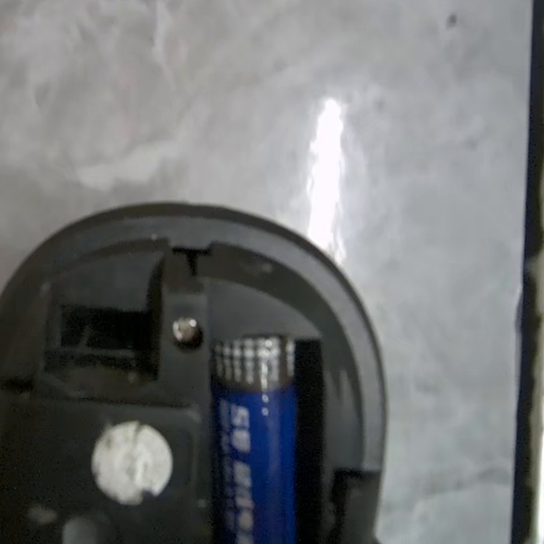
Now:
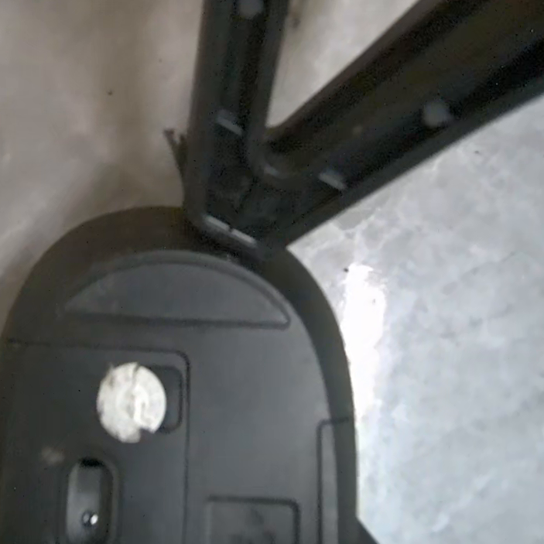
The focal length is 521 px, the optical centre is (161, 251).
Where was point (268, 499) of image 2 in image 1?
moved
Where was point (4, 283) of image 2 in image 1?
out of view
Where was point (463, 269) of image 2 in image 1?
[266, 16]
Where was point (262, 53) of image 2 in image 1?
moved
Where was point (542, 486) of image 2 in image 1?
[350, 195]
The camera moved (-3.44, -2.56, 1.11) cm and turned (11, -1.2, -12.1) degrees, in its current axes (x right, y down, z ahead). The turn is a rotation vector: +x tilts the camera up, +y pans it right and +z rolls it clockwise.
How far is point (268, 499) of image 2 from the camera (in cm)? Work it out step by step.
Same point in image 1: it moved, so can't triangulate
Depth ≈ 7.4 cm
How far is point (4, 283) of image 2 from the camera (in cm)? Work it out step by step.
Same point in image 1: out of view, so can't triangulate
Depth ≈ 11.2 cm
